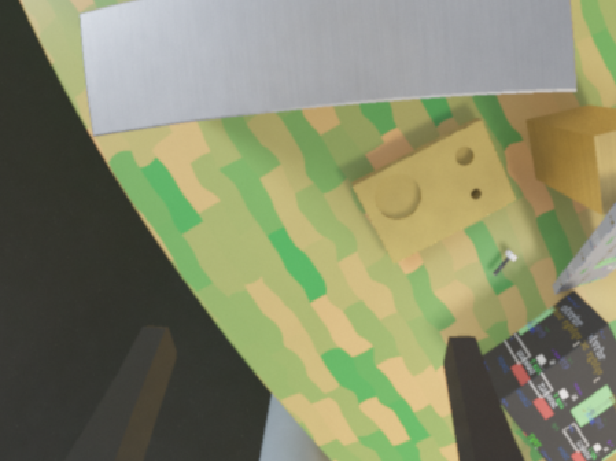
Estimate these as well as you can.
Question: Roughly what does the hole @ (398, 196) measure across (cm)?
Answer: approximately 3.1 cm

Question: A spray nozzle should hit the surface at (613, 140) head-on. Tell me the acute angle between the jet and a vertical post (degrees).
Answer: approximately 1°

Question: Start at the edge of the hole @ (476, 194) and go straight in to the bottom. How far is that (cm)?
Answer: approximately 1.0 cm

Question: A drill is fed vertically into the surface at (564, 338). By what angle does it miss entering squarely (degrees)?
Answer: approximately 90°

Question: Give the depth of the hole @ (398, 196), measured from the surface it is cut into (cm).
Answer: approximately 0.4 cm

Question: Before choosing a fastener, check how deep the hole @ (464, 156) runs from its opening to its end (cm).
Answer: approximately 0.5 cm

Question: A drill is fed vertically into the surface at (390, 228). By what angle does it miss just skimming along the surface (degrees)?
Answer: approximately 90°

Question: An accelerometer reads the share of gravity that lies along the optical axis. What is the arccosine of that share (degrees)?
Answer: approximately 18°

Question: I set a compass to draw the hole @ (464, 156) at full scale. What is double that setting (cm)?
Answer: approximately 1.3 cm

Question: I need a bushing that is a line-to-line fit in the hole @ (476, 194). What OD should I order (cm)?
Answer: approximately 0.8 cm

